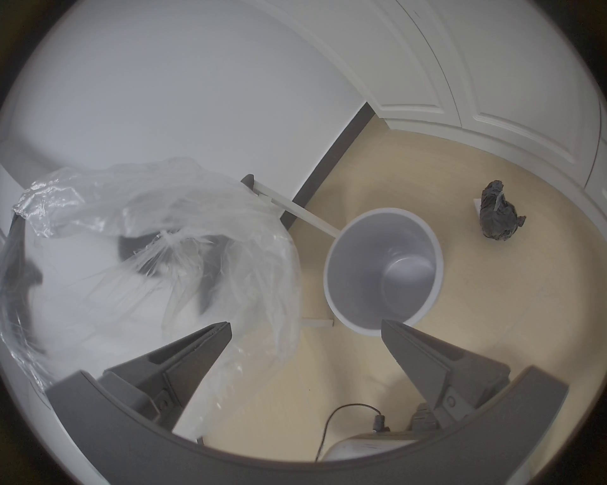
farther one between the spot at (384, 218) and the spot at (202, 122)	spot at (202, 122)
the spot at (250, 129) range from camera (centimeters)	64.5
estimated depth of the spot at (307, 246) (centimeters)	83.6
